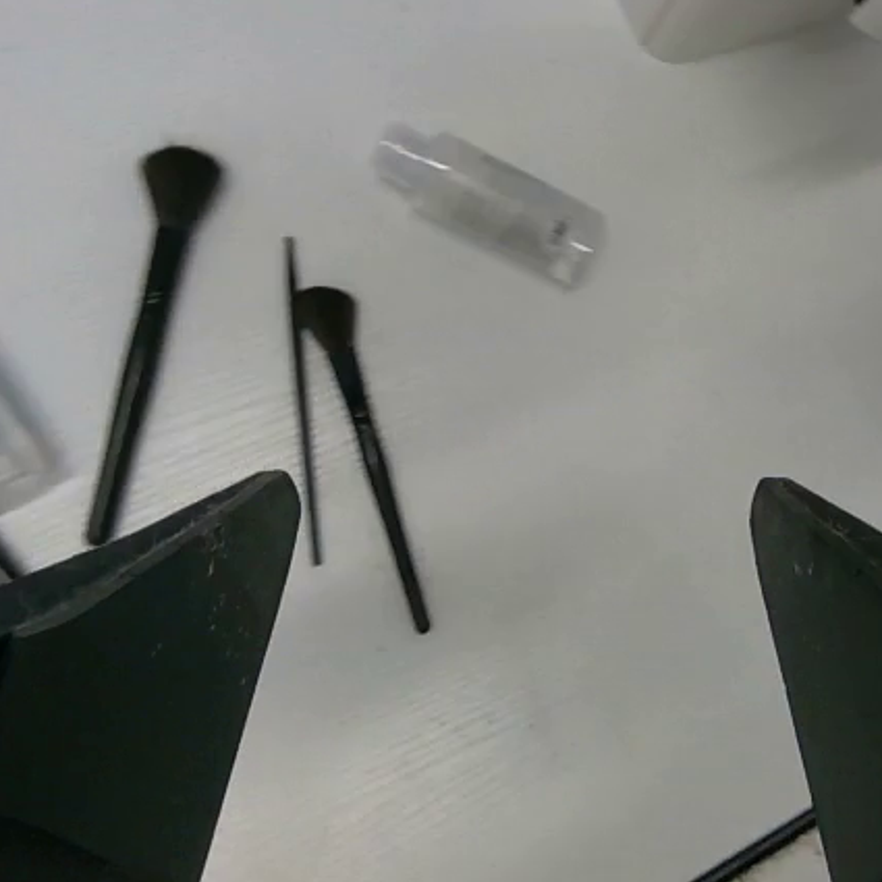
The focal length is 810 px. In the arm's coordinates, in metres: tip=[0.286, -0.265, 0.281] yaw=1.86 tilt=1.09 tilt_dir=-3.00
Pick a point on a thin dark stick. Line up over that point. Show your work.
Thin dark stick: at (293, 277)
Where the gripper would land: (400, 530)
Error right in the image ≈ -0.057 m
Error up in the image ≈ 0.122 m
Image right, in the arm's axes = (cos(yaw), sin(yaw)) = (cos(1.86), sin(1.86)) = (-0.285, 0.958)
Image up, in the arm's axes = (-sin(yaw), cos(yaw)) = (-0.958, -0.285)
Move = error right × image right + error up × image up = -0.057 × (-0.285, 0.958) + 0.122 × (-0.958, -0.285) = (-0.101, -0.089) m
Target = tip + move = (0.286, -0.265) + (-0.101, -0.089) = (0.185, -0.354) m
Length of the move = √((-0.101)² + (-0.089)²) = 0.135 m
Lined up already (within 0.02 m)? 0.135 ≥ 0.02, so no
